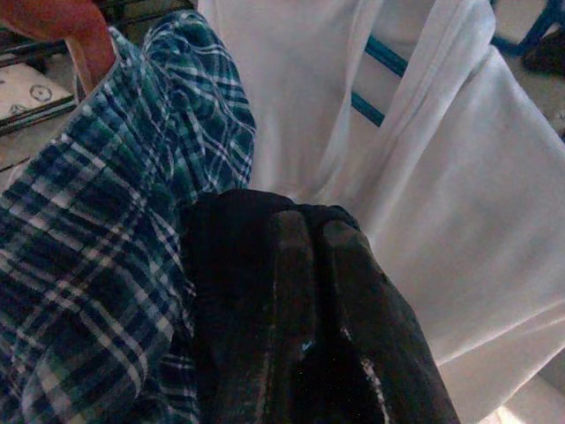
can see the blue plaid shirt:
yes
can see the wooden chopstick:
no
